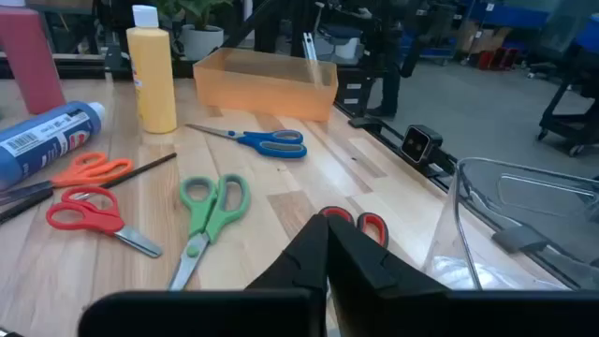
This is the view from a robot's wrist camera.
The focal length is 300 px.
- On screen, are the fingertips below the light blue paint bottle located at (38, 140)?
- Yes.
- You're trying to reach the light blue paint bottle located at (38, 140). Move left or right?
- Relative to the gripper, the light blue paint bottle located at (38, 140) is on the left.
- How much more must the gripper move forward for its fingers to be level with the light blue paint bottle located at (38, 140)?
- Along the gripper's pointing direction, the light blue paint bottle located at (38, 140) lies ahead of the fingertips by 8.4 inches.
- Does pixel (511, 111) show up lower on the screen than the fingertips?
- No.
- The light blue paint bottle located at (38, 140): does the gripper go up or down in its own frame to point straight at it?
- For pointing at the light blue paint bottle located at (38, 140), the required vertical shift in the gripper's own frame is down.
